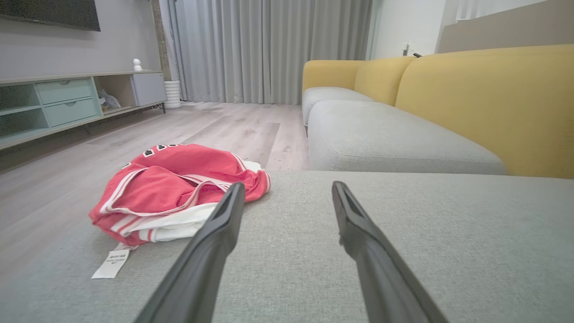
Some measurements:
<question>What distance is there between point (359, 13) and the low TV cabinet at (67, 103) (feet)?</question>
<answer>Taking depth into account, point (359, 13) and the low TV cabinet at (67, 103) are 11.5 ft apart.</answer>
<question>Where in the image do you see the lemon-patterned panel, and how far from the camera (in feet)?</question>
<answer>I can't answer that: there isn't a lemon-patterned panel in the photo.</answer>
